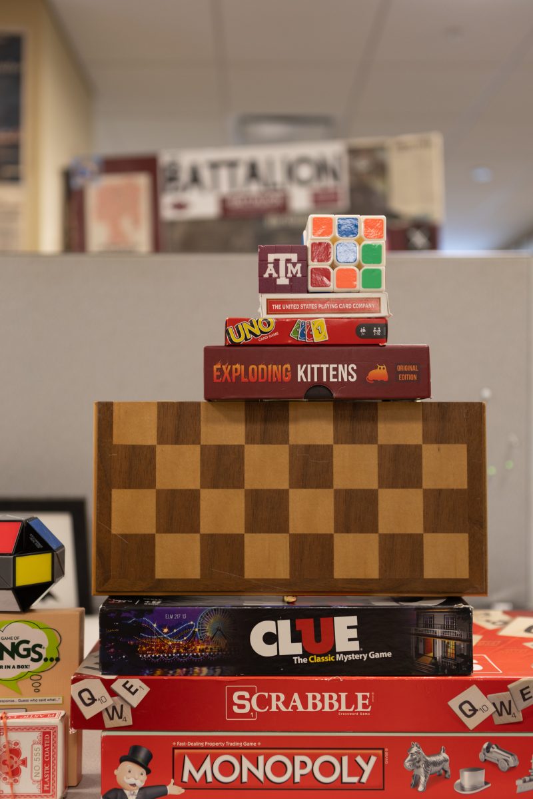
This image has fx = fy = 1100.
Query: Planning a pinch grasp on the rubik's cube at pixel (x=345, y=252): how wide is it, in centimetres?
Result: 5.7 centimetres
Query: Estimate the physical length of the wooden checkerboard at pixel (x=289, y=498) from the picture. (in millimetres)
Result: 272 millimetres
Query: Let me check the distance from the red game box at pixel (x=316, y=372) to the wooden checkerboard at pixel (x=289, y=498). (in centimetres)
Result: 9.0 centimetres
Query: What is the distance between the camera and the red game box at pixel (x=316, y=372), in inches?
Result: 30.2 inches
